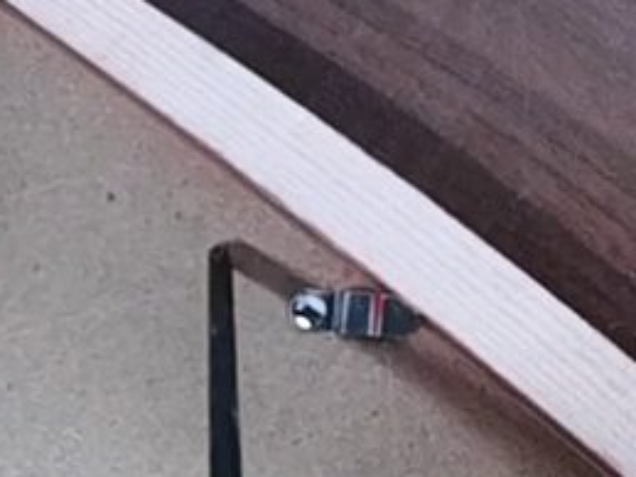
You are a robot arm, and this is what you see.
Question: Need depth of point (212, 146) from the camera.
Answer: 6.0 inches

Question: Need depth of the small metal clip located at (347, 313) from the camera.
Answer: 5.8 inches

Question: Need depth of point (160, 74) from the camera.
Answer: 6.1 inches

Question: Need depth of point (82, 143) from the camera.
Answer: 6.6 inches

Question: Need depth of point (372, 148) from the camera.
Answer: 6.6 inches

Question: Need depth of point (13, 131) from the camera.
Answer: 6.7 inches

